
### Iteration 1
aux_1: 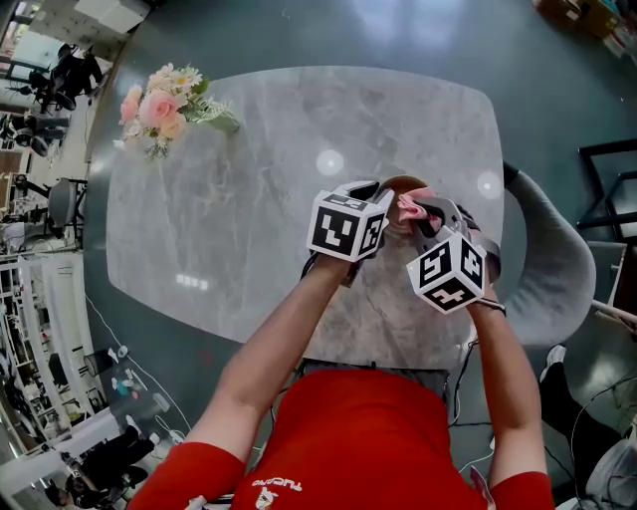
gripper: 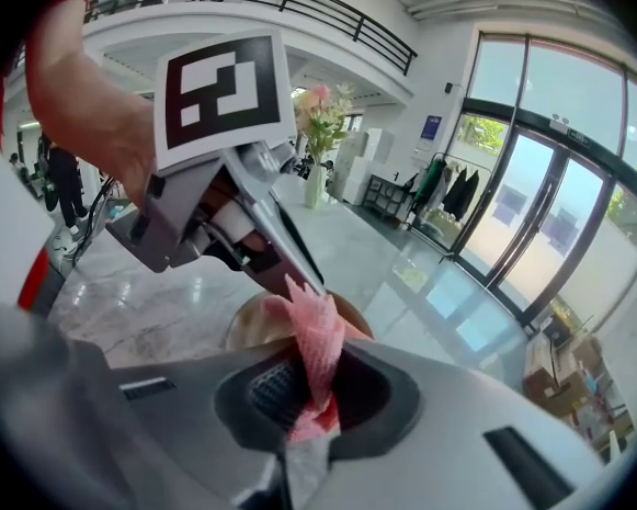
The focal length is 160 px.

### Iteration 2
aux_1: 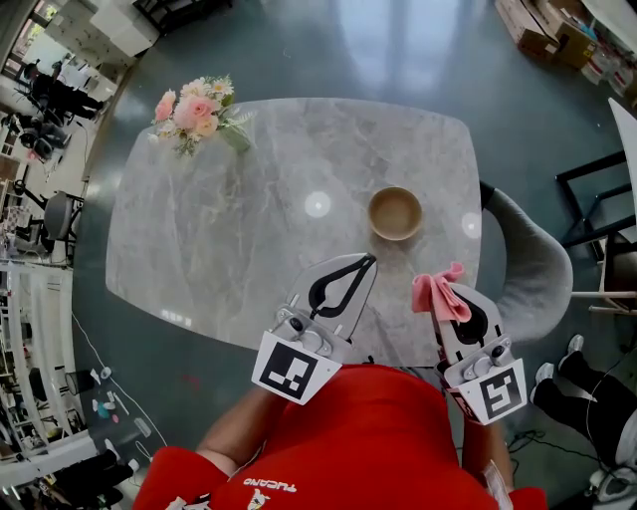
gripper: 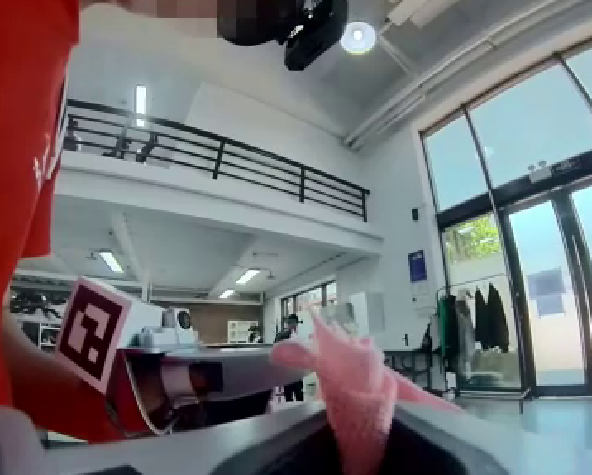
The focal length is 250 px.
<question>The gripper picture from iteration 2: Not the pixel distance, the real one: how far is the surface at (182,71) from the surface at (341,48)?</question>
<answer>2.68 m</answer>
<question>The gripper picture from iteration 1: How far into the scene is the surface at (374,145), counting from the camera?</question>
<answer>2.90 m</answer>
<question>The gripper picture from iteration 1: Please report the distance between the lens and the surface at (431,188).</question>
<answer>2.09 m</answer>
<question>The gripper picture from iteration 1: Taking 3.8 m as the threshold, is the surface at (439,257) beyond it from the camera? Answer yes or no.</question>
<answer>no</answer>
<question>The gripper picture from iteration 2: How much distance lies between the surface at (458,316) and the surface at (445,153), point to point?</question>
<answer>2.61 m</answer>
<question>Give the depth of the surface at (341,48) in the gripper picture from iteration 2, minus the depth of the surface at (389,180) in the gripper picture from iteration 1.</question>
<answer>0.87 m</answer>
